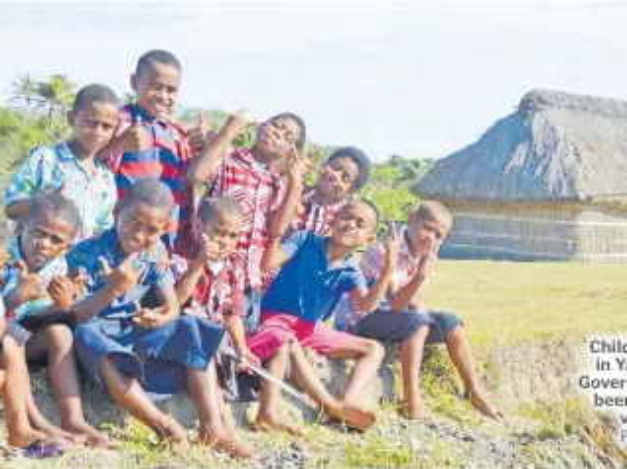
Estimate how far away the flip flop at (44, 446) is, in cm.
530.9
